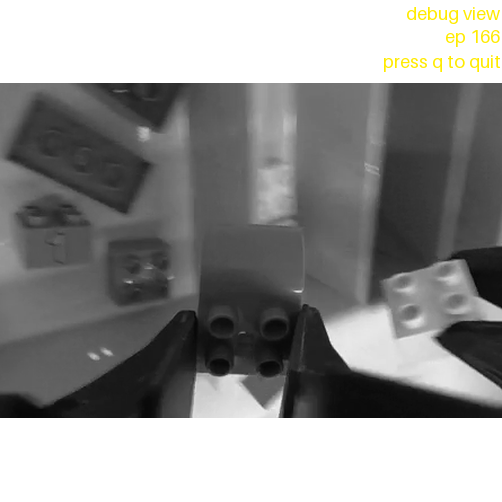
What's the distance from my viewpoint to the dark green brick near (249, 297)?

about 13 centimeters

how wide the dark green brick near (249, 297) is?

about 3 centimeters

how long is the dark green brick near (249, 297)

about 5 centimeters

